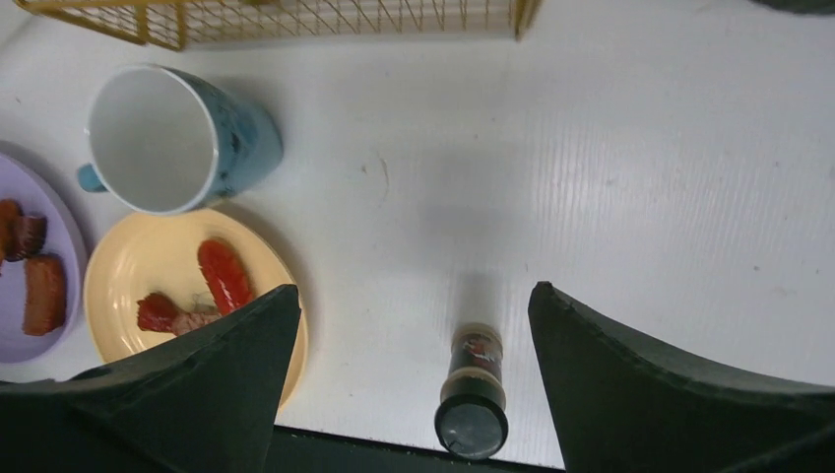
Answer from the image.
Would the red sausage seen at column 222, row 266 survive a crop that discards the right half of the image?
Yes.
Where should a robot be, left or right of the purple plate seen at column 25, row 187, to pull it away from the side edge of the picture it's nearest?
Right.
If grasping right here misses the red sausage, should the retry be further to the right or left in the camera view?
Left.
